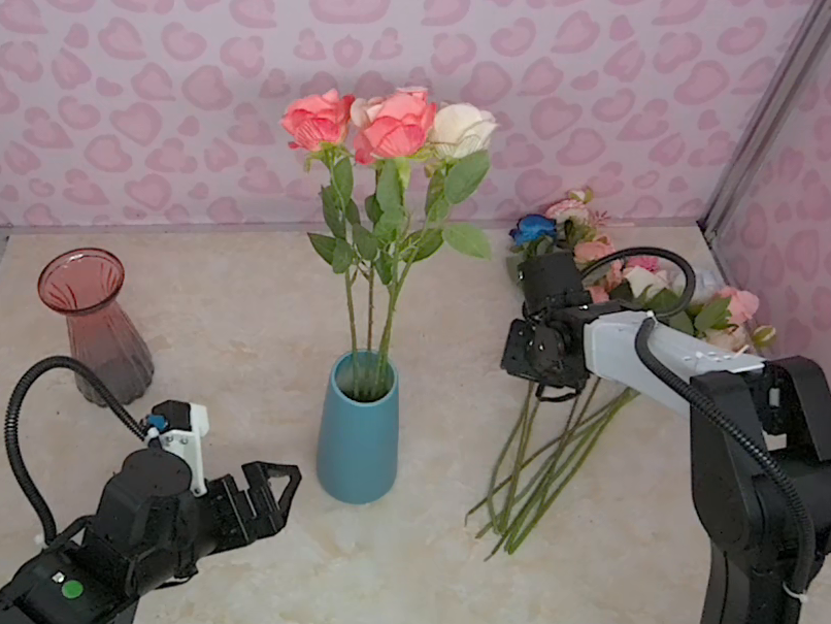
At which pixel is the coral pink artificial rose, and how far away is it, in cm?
(319, 122), 71.7 cm
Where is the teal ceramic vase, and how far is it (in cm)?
(361, 407), 78.3 cm
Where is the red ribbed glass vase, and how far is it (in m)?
(81, 285), 0.925 m
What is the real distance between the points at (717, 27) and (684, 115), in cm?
13.8
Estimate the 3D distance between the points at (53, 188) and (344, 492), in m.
0.662
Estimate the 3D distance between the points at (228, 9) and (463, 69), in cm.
32.8
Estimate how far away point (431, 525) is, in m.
0.920
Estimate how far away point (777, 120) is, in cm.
107.6
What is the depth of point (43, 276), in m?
0.898
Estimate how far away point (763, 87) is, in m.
1.075
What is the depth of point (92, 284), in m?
0.926
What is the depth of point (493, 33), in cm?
102.3
